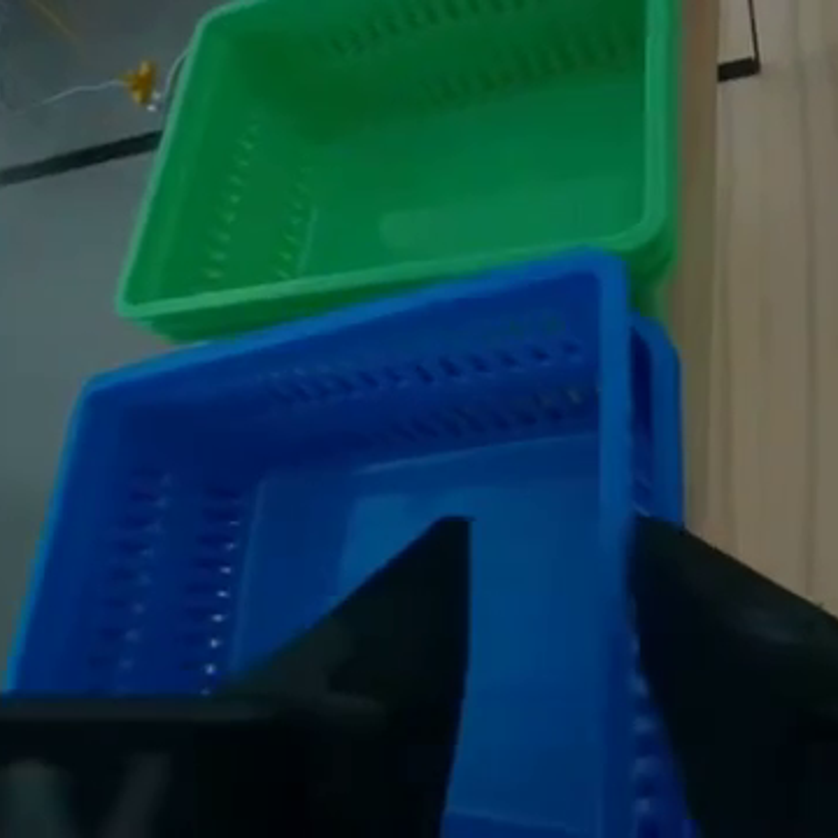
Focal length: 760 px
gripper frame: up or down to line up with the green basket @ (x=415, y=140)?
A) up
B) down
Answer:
A) up
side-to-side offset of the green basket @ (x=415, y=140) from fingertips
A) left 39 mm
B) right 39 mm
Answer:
A) left 39 mm
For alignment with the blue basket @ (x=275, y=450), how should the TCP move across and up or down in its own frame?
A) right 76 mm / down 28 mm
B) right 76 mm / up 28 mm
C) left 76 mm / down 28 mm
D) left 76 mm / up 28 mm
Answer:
C) left 76 mm / down 28 mm
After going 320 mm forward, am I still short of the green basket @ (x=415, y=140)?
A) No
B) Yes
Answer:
A) No
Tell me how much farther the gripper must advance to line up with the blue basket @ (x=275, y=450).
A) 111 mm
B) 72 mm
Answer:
A) 111 mm
